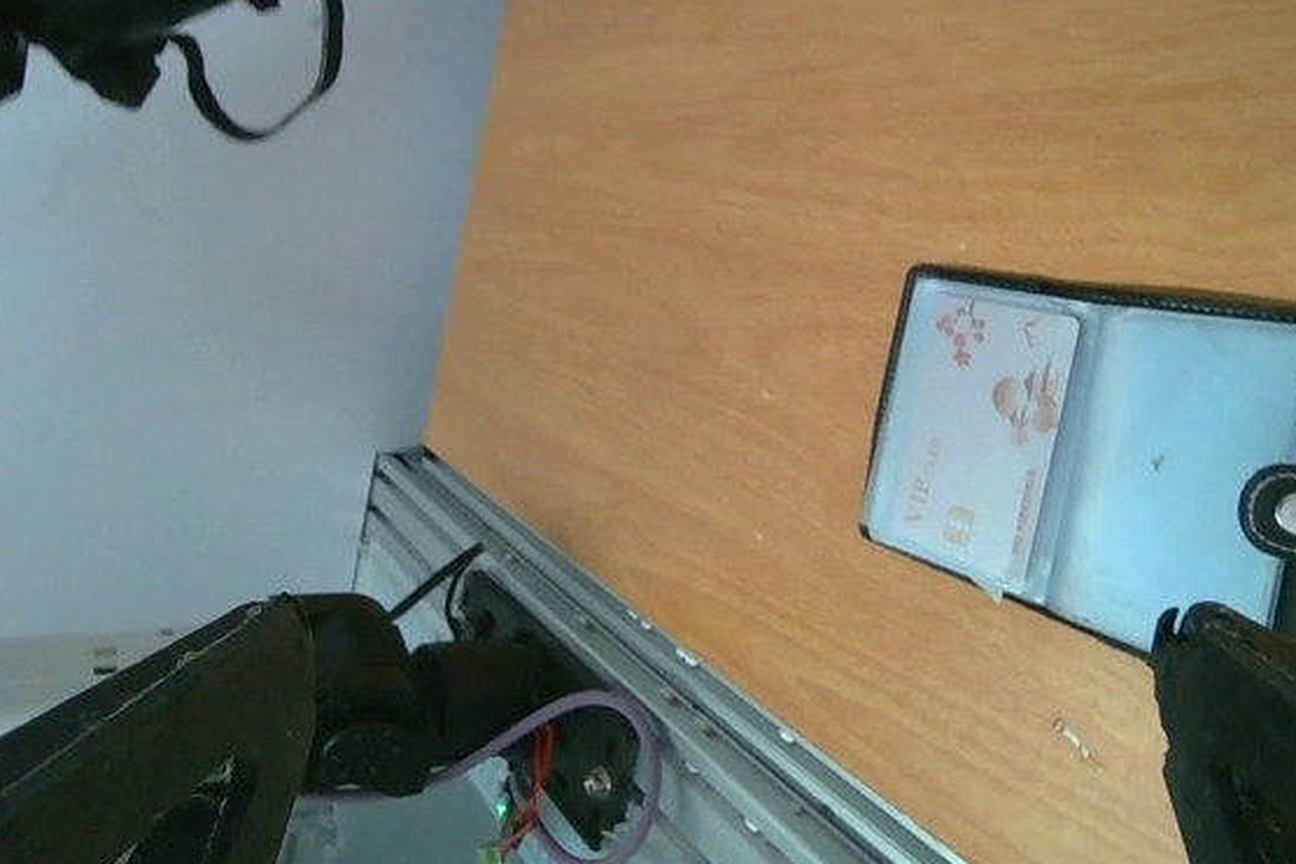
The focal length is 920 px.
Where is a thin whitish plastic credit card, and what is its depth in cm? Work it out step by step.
Pixel: (977, 397)
Opposite edges: (939, 564), (999, 301)
Span in pixels = √((999 − 939)² + (564 − 301)²) = 270 px
Physical span ≈ 9.1 cm
Distance from the camera = focal length × physical span ÷ span in pixels = 920 × 9.1 ÷ 270 = 31.0 cm
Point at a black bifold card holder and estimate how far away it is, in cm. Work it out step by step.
Pixel: (1113, 455)
Opposite edges: (1127, 647), (1167, 295)
Span in pixels = √((1167 − 1127)² + (647 − 295)²) = 354 px
Physical span ≈ 10.2 cm
Distance from the camera = focal length × physical span ÷ span in pixels = 920 × 10.2 ÷ 354 = 26.5 cm
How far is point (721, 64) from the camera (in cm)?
45.6
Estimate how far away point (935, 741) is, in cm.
31.5
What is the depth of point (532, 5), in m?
0.642
